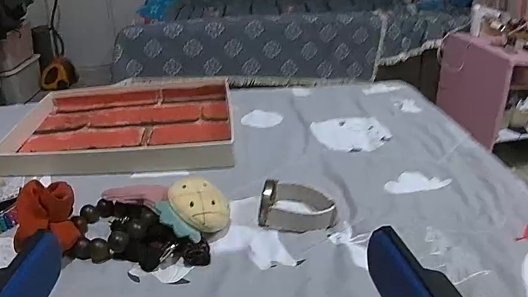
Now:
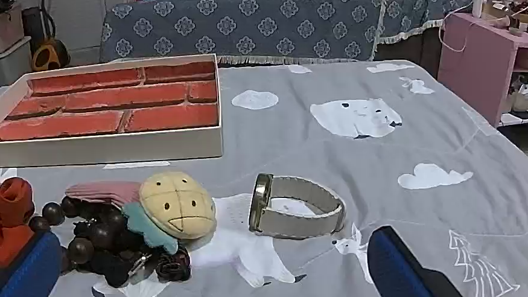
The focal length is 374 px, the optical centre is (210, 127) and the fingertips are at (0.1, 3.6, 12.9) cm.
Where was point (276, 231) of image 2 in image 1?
[280, 226]
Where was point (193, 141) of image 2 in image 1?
[208, 154]
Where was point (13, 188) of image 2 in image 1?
[60, 189]
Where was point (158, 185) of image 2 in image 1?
[184, 188]
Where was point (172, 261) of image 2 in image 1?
[196, 248]
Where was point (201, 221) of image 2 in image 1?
[220, 217]
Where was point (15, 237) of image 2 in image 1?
[61, 231]
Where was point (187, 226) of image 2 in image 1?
[208, 220]
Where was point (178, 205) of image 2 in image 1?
[201, 204]
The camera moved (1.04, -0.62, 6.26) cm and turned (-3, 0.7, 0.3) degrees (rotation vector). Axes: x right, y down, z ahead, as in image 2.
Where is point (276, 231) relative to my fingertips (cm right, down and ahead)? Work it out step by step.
Same point in image 1: (280, 226)
Lens distortion: small
With the camera's turn undone = (280, 226) rotated by (3, -0.7, -0.3) degrees = (275, 205)
Shift in y = 205 - 231 = -26 px
Pixels from centre = 205 - 127 = 78 px
Depth = (focal length · move down - pixels from centre · move ahead) / shift = (374 · (-0.62) - 78 · 6.26) / (-26) = (-231.88 - 488.28) / (-26) = -720.16 / (-26) = 27.7 cm
Right of the camera ≈ 5.1 cm
Down from the camera ≈ 8.0 cm
From the fingertips = (right, down, depth) - fingertips = (5.1, 8.0, 27.7) - (0.1, 3.6, 12.9) = (5.0, 4.4, 14.8) cm
Between the fingers? no
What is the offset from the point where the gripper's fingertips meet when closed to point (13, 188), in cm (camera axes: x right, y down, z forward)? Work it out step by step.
Same point in image 1: (60, 189)
Lens distortion: too large to triangulate
Estimated depth ≈ 25.7 cm
Right of the camera ≈ -15.2 cm
Down from the camera ≈ 4.7 cm
From the fingertips = (right, down, depth) - fingertips = (-15.2, 4.7, 25.7) - (0.1, 3.6, 12.9) = (-15.3, 1.1, 12.8) cm
Between the fingers? no
